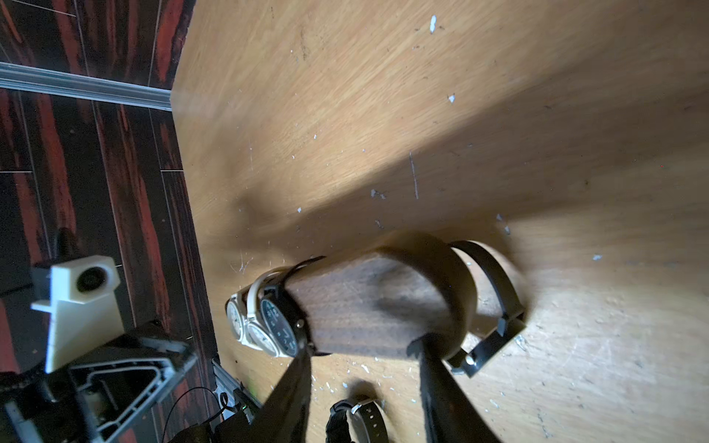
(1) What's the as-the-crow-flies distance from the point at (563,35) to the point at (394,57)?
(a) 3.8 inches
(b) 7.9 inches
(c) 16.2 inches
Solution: (a) 3.8 inches
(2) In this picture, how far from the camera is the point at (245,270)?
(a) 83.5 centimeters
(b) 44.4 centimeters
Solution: (b) 44.4 centimeters
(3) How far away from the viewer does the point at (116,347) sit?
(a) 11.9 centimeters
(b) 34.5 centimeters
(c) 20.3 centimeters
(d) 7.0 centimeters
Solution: (c) 20.3 centimeters
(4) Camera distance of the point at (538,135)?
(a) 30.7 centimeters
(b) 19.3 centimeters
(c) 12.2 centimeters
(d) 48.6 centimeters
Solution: (c) 12.2 centimeters
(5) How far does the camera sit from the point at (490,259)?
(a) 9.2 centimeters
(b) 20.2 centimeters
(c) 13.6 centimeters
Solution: (c) 13.6 centimeters
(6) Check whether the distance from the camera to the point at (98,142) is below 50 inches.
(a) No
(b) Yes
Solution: (b) Yes
